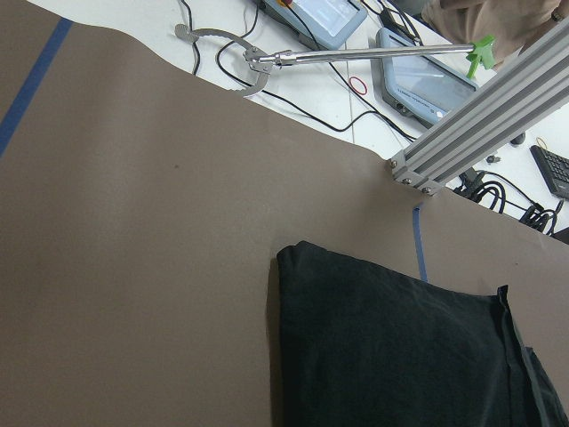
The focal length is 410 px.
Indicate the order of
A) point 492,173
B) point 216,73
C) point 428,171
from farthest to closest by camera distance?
point 492,173 → point 216,73 → point 428,171

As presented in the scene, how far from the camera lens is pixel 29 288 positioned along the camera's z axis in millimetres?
252

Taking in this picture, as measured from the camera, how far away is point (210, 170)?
0.365 m

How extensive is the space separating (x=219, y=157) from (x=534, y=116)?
1.006 feet

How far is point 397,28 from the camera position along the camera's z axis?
0.940 m

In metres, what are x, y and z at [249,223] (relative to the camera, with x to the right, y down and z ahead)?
(-0.031, 0.007, 0.359)

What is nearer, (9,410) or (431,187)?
(9,410)

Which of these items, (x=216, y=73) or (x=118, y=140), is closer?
(x=118, y=140)

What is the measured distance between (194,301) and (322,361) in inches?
4.37

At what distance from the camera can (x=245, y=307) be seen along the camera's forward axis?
0.320 m

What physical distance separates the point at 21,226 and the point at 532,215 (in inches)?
30.67

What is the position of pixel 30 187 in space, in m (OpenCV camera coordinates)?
(-0.173, -0.019, 0.280)

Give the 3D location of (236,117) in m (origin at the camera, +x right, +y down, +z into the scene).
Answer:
(-0.048, -0.098, 0.413)

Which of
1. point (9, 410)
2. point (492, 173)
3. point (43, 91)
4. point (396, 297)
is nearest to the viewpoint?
point (9, 410)

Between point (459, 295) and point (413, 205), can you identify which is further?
point (413, 205)

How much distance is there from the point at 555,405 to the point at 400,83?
23.85 inches

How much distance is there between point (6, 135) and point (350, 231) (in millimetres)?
301

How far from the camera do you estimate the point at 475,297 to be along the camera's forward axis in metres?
0.459

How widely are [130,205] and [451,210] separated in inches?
15.48

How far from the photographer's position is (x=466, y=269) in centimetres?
48.6

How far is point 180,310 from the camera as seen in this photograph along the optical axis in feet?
0.959

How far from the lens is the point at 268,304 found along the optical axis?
1.087 ft

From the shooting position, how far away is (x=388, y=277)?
0.404 m
